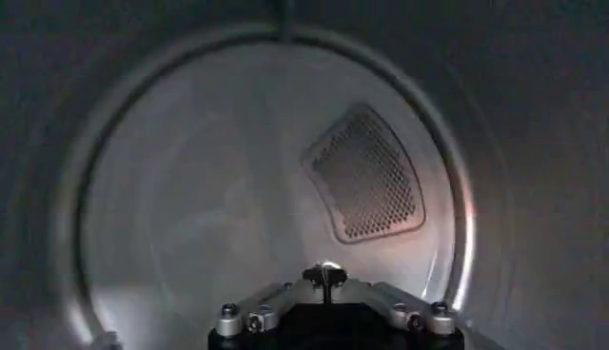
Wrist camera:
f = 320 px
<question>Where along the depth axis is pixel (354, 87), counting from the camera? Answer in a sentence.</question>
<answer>In camera coordinates, pixel (354, 87) has a depth of 198mm.</answer>
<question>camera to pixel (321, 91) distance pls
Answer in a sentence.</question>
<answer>Pixel (321, 91) has a depth from the camera of 199mm.</answer>
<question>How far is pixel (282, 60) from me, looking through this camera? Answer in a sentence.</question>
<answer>Measured from the camera, pixel (282, 60) is 197mm away.</answer>
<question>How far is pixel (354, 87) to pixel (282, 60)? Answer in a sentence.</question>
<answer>In the real scene, pixel (354, 87) and pixel (282, 60) are separated by 48mm, point to point.</answer>
